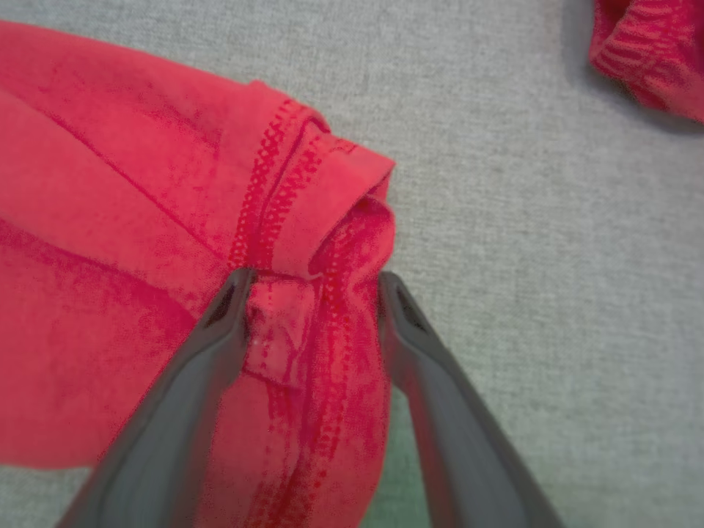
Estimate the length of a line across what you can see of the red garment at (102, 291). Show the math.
True span ≈ 11.4 cm
Edge pixels: (62, 466), (157, 58)
Span in the image = √((157 − 62)² + (466 − 58)²) = 419 px
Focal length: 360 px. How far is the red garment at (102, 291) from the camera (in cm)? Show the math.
Distance = focal length × true span ÷ span in the image = 360 × 11.4 ÷ 419 = 9.8 cm
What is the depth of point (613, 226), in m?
0.11
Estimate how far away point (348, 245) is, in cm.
9.8
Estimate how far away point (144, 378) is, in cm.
9.3
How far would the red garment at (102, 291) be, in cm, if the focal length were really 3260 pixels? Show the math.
Distance = focal length × true span ÷ span in the image = 3260 × 11.4 ÷ 419 = 88.7 cm
